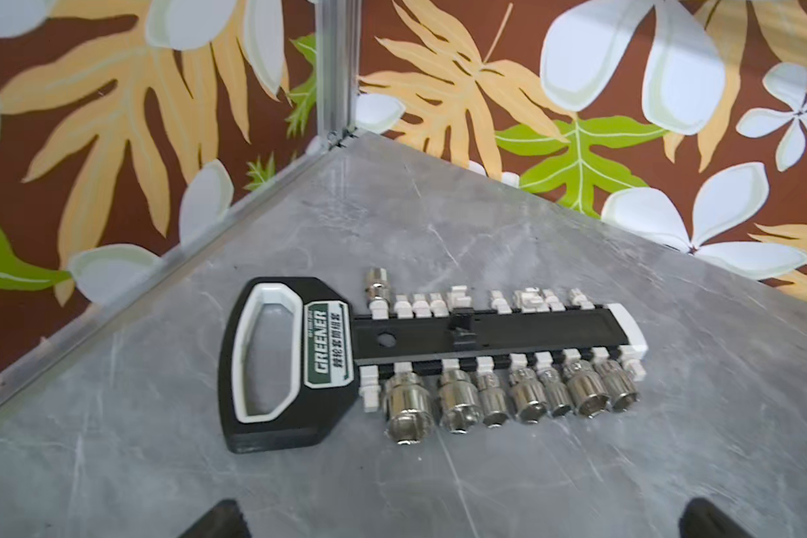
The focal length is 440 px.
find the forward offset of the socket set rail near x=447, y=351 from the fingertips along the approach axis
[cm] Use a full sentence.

In the gripper's forward direction, the gap from the tips to the socket set rail near x=447, y=351 measures 19.9 cm.

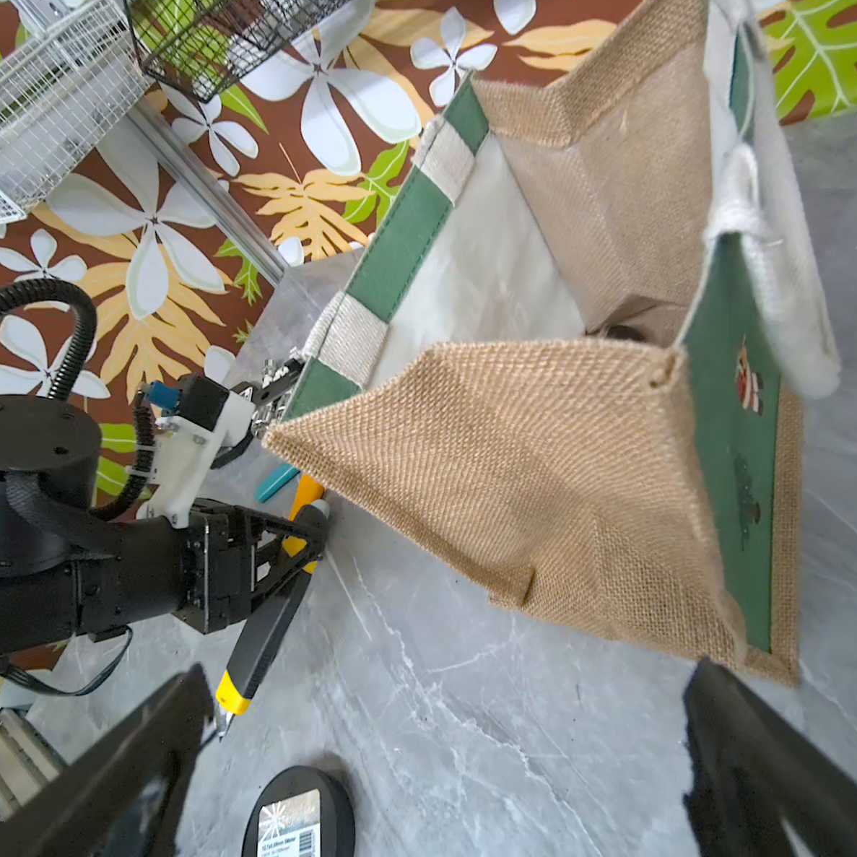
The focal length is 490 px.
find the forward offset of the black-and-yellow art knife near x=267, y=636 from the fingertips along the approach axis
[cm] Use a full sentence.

In the gripper's forward direction, the gap from the tips to the black-and-yellow art knife near x=267, y=636 measures 19.8 cm.

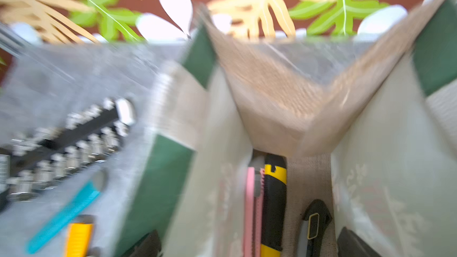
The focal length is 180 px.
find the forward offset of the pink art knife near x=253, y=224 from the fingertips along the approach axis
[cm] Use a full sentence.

In the gripper's forward direction, the gap from the tips to the pink art knife near x=253, y=224 measures 11.8 cm.

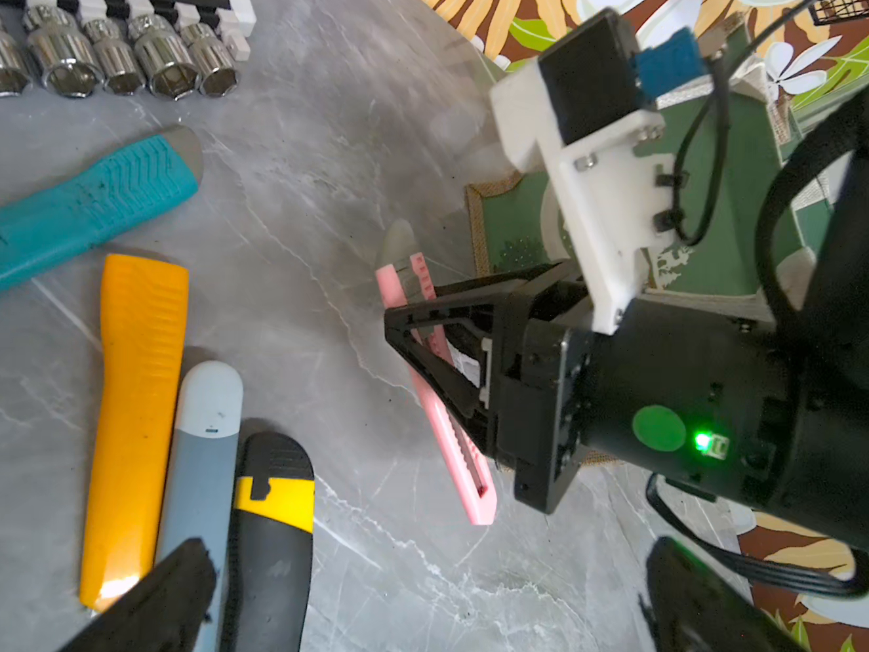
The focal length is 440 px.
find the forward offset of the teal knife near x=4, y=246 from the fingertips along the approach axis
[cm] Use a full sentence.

In the gripper's forward direction, the gap from the tips to the teal knife near x=4, y=246 measures 10.7 cm.

